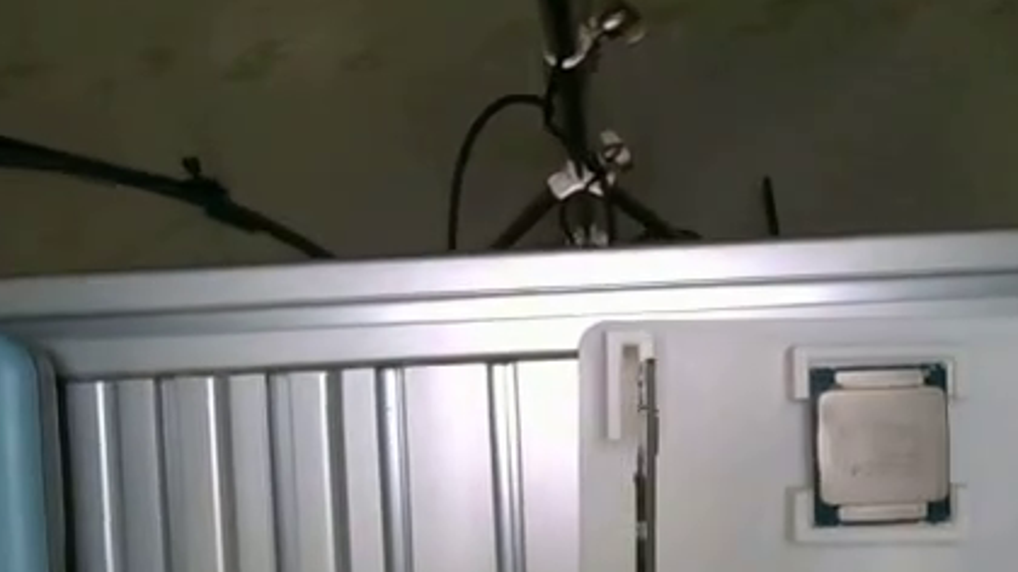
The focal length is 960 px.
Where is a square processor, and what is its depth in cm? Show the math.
Location: (881, 418)
Endpoints: (878, 369), (884, 522)
Apparent span = sqrt((884 - 878)**2 + (522 - 369)**2) = 153 px
True span ~ 5.0 cm
Distance from the camera = focal length * true span / apparent span = 960 * 5.0 / 153 = 31.4 cm
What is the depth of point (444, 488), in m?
0.33
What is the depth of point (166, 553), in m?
0.34
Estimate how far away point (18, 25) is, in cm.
119.4
